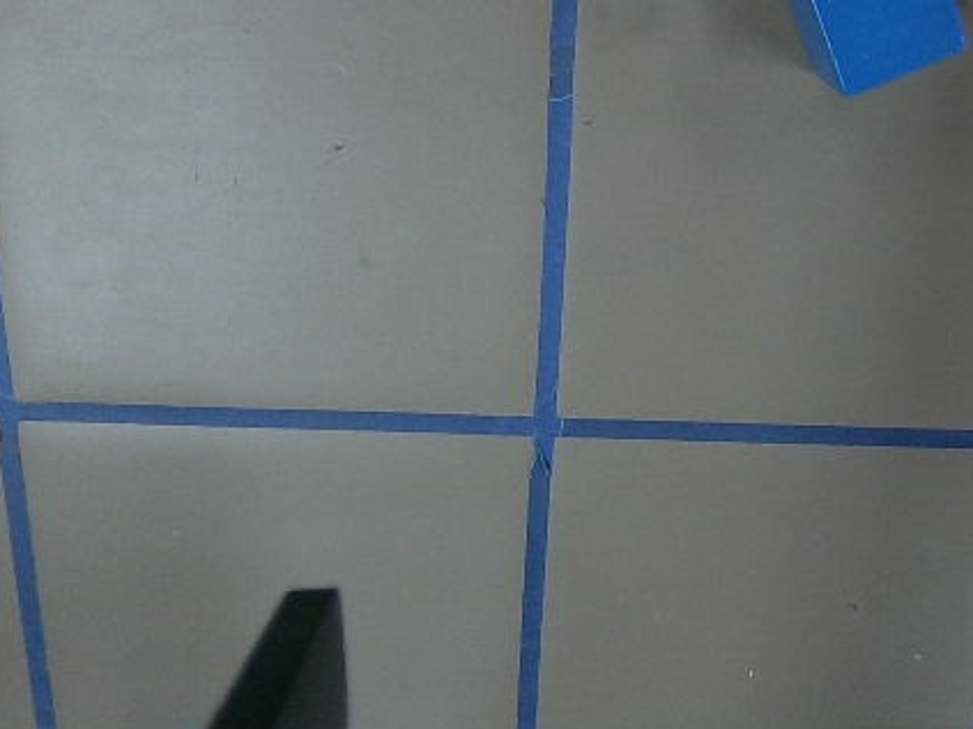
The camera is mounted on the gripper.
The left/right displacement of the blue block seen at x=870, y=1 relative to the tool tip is 9.2 centimetres right.
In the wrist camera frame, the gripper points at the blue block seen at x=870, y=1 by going up.
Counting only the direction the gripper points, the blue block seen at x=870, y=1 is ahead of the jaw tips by 24.1 centimetres.
